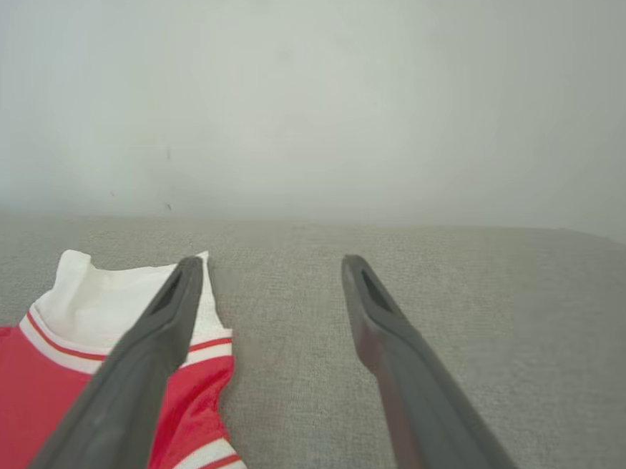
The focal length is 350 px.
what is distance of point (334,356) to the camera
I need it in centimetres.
22.7
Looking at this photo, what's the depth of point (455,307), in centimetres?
26.5
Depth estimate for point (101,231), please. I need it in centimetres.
34.6
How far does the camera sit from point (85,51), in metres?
0.400
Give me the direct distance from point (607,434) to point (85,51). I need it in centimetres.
58.9
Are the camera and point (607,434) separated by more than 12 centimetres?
yes
